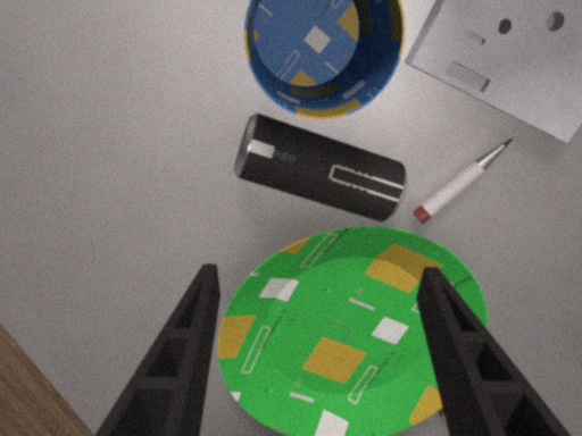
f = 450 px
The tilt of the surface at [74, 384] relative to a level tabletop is 0°.
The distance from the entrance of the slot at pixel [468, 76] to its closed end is 7 mm.
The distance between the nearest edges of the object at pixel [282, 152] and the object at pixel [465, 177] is 34 mm.
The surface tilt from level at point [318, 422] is 32°.
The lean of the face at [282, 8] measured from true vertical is 90°.
